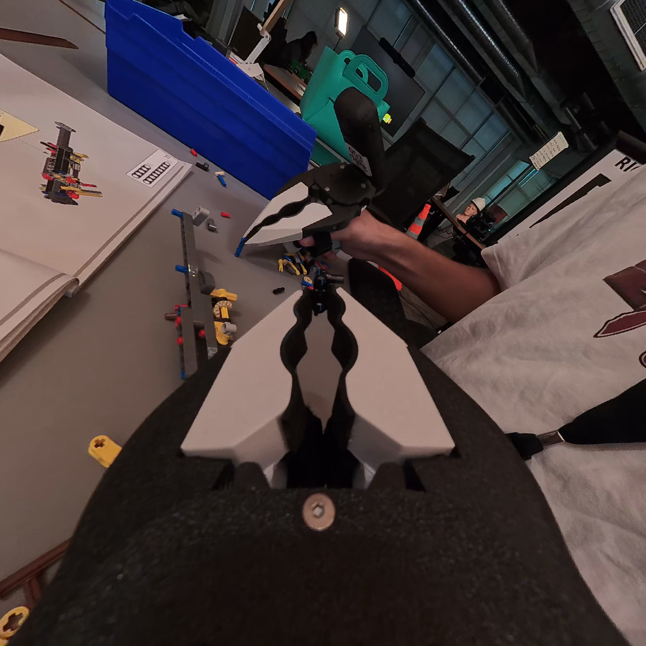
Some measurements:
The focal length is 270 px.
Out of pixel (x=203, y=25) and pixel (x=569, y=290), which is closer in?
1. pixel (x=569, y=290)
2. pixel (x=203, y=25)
1

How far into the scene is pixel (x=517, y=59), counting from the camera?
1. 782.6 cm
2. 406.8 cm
2

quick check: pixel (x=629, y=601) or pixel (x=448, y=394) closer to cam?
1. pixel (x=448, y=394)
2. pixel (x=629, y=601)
1

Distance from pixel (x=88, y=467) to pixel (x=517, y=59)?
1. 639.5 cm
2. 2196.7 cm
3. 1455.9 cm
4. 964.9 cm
1

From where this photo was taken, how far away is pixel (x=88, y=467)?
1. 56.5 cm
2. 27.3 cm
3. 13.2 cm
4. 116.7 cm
3

